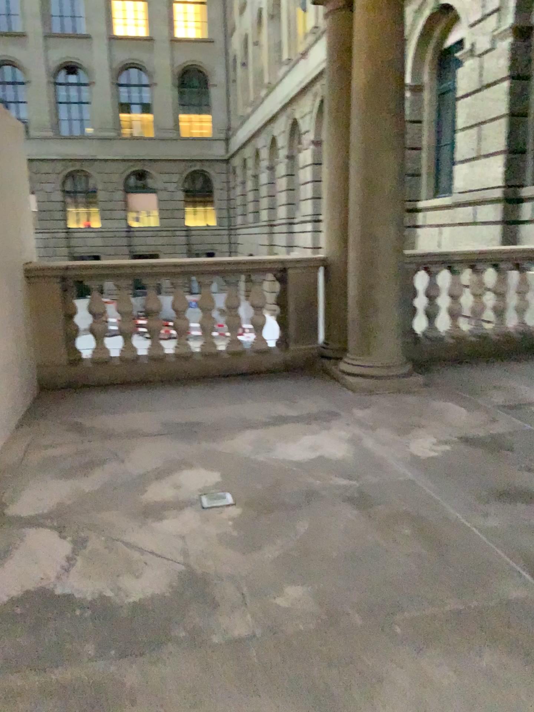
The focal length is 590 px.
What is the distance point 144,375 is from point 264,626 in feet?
10.7

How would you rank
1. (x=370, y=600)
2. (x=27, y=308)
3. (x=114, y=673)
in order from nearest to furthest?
(x=114, y=673)
(x=370, y=600)
(x=27, y=308)

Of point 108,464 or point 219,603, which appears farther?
point 108,464

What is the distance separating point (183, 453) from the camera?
3.35m

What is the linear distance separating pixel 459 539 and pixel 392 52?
3.28 metres

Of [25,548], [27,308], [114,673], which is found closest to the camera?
[114,673]

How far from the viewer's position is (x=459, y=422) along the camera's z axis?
374 centimetres

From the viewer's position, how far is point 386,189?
4246mm

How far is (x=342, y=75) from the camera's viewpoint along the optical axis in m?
4.76

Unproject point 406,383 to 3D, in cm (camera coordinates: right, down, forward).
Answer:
(109, 28, 458)

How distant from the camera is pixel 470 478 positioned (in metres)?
2.90

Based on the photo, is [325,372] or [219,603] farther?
[325,372]

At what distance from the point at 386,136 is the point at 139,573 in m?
3.35

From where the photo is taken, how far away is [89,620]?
6.12ft

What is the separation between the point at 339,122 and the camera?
4.79m

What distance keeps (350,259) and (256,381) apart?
1255 mm

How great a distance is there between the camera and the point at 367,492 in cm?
277

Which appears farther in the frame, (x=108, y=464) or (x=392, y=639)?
(x=108, y=464)

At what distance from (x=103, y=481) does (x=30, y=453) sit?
686 mm

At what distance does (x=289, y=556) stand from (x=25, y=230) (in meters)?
3.27

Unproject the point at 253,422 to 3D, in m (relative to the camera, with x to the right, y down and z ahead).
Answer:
(-0.08, 0.49, 3.86)

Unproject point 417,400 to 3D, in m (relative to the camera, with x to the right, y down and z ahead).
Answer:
(1.08, 0.37, 4.22)

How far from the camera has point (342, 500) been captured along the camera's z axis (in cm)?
269
